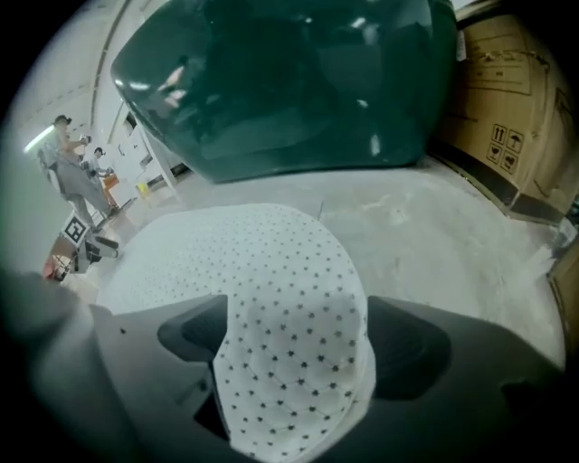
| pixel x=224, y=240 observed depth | 8.0 inches |
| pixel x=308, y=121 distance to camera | 8.9 inches |
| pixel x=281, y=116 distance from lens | 8.8 inches |
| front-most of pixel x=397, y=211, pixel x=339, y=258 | Pixel x=339, y=258 |
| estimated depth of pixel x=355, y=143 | 9.7 inches |
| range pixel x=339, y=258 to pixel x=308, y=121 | 10.3 inches |
